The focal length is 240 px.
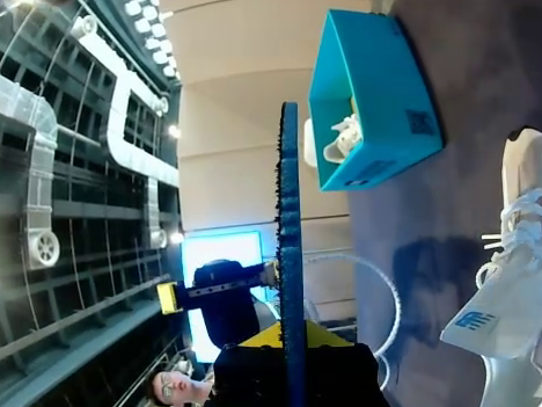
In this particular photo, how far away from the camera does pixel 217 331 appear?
251 mm

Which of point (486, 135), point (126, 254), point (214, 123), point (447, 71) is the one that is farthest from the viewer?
point (126, 254)

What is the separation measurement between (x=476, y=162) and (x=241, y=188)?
6.029 feet

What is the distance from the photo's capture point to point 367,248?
0.700m

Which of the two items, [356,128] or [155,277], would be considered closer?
[356,128]

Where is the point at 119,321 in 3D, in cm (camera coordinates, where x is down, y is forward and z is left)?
(243.7, 416.8, 343.3)

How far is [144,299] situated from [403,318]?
6533 mm

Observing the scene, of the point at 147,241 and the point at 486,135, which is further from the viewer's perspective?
the point at 147,241

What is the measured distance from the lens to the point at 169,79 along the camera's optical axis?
540.2 cm

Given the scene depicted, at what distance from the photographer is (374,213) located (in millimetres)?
623

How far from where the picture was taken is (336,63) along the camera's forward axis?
20.23 inches

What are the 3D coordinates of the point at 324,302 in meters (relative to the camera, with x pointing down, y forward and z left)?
(0.835, 1.921, -0.451)

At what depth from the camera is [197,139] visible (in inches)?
80.62

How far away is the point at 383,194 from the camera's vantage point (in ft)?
1.820

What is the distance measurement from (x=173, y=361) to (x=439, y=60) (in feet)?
25.326

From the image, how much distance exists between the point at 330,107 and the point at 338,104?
0.093 feet

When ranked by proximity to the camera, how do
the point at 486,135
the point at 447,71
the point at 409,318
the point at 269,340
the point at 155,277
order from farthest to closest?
the point at 155,277 > the point at 409,318 > the point at 447,71 > the point at 486,135 > the point at 269,340

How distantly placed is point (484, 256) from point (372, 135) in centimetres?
22.6

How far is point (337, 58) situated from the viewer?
0.496 m

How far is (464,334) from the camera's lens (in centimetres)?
9.0

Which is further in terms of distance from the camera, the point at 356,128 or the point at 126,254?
the point at 126,254

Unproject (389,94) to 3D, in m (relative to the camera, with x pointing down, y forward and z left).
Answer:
(-0.170, 0.311, -0.171)

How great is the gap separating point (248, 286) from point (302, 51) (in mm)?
2273
